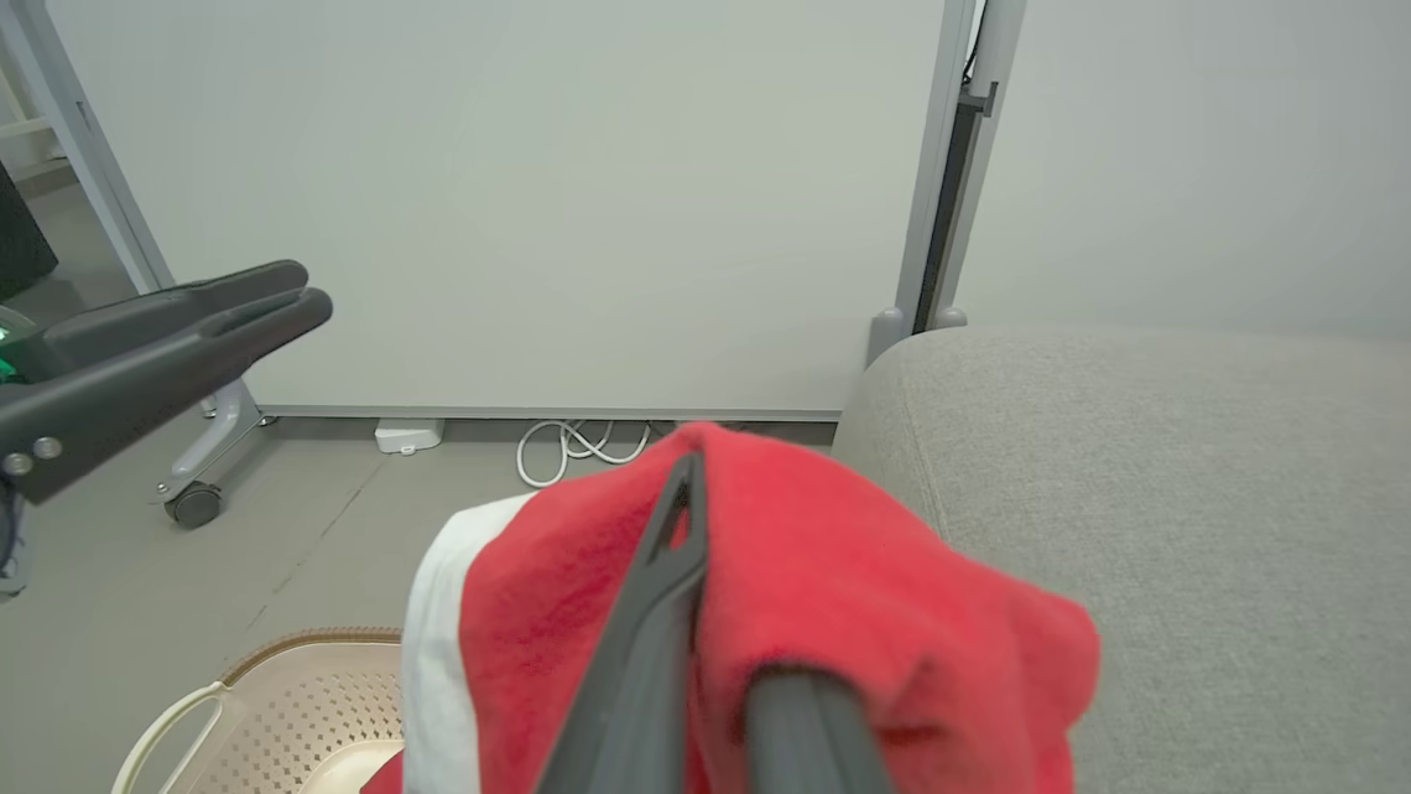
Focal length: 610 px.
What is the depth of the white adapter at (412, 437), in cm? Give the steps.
Physical size ≈ 9.6 cm
Edge pixels: (375, 437), (441, 437)
Size in the image = 441 - 375 = 66 px
Distance from the camera = focal length * physical size / size in the image = 610 * 9.6 / 66 = 88.7 cm
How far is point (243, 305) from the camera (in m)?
0.178
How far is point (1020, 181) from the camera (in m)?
0.669
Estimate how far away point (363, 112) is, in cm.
65.3
